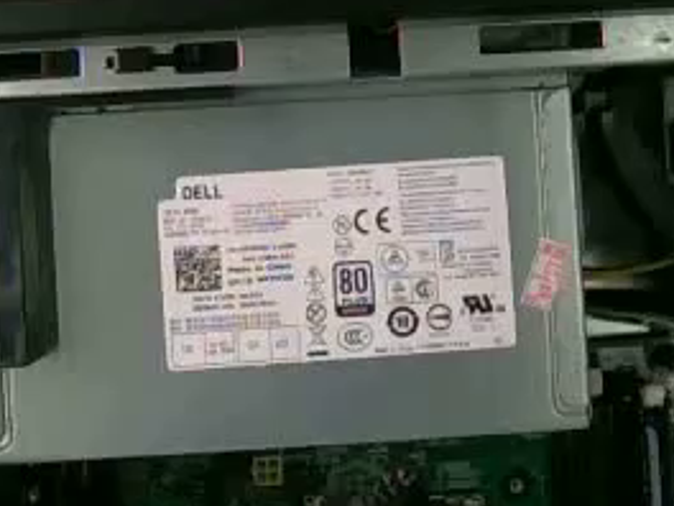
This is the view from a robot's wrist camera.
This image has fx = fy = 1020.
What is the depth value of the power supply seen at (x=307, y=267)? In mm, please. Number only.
225
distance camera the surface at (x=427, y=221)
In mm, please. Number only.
225
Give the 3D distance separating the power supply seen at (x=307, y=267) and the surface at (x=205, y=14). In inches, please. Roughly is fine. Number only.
2
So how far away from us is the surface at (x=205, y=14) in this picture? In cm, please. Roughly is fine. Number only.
21
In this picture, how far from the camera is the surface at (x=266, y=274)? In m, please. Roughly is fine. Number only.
0.22
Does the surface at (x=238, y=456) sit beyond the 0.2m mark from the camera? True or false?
True.
